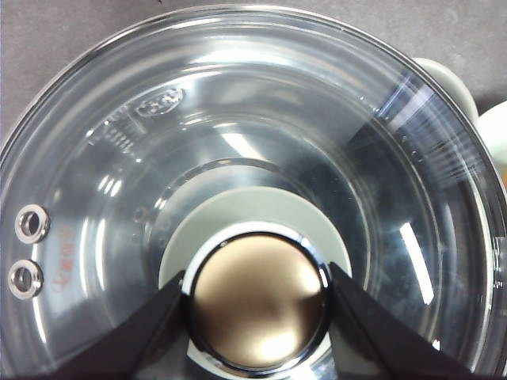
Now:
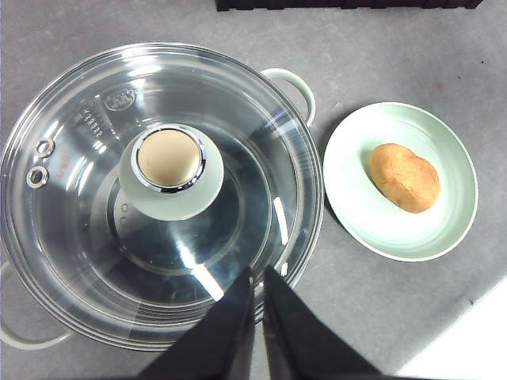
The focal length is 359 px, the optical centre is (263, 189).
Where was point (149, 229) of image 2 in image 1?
hidden
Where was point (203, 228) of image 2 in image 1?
hidden
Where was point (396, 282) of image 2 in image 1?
out of view
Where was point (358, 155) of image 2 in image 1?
hidden
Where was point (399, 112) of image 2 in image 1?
out of view
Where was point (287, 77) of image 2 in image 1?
[434, 75]
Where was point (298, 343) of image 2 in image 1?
on the gripper
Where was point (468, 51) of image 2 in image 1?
out of view
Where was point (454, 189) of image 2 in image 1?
out of view
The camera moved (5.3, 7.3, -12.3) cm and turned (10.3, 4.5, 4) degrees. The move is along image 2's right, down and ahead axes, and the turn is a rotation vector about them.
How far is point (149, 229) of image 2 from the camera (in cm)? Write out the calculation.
In image 1: hidden, so can't triangulate
Depth ≈ 37.5 cm
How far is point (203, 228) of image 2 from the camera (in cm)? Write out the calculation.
In image 1: hidden, so can't triangulate
Depth ≈ 38.4 cm
